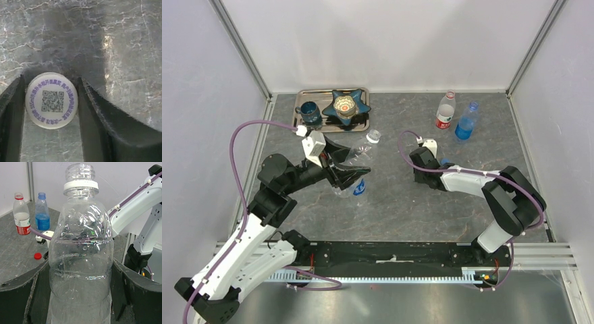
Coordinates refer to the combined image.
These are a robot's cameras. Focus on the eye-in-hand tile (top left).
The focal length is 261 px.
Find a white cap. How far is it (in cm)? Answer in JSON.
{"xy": [53, 102], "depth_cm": 14.3}
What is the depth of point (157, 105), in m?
0.153
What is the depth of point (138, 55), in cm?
14.9
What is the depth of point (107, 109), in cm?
9.8
